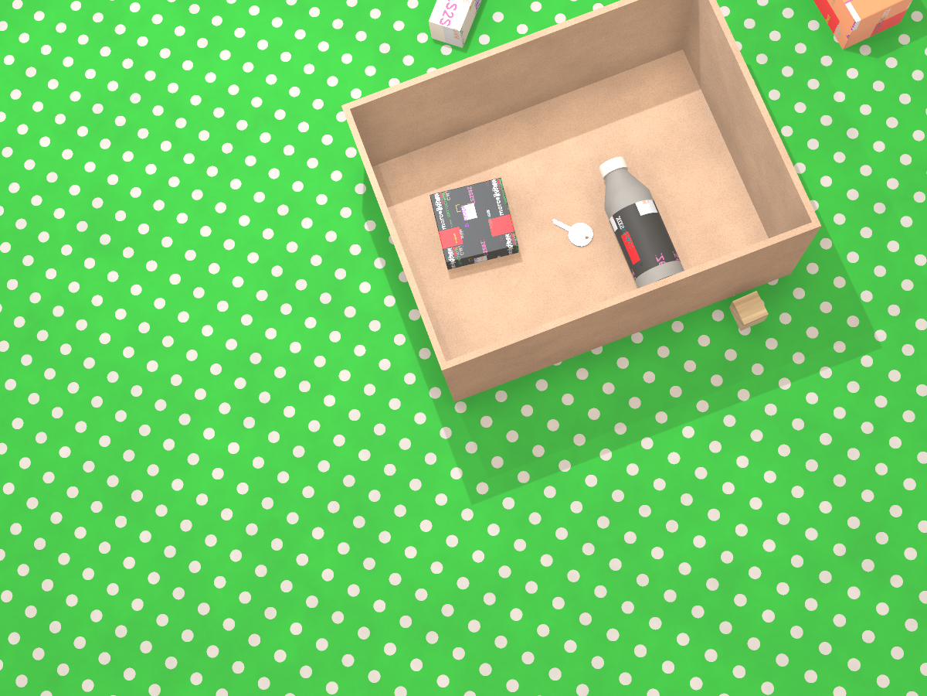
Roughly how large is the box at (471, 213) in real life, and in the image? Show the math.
Physical size ≈ 8.7 cm
Endpoints: (465, 186), (483, 261)
Size in the image = √((483 - 465)² + (261 - 186)²) = 77 px
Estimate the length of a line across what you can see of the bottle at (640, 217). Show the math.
Physical size ≈ 5.3 cm
Endpoints: (613, 229), (657, 210)
Size in the image = √((657 - 613)² + (229 - 210)²) = 48 px
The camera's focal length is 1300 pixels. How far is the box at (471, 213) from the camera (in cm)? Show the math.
Distance = focal length × physical size / size in the image = 1300 × 8.7 / 77 = 146.9 cm
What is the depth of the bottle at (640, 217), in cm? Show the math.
Distance = focal length × physical size / size in the image = 1300 × 5.3 / 48 = 143.5 cm
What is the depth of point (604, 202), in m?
1.48
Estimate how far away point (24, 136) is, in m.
1.55
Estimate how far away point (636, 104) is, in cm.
150.2
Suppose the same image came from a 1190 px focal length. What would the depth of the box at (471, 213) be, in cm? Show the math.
Distance = focal length × physical size / size in the image = 1190 × 8.7 / 77 = 134.5 cm
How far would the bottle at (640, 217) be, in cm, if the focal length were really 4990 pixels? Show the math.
Distance = focal length × physical size / size in the image = 4990 × 5.3 / 48 = 551.0 cm
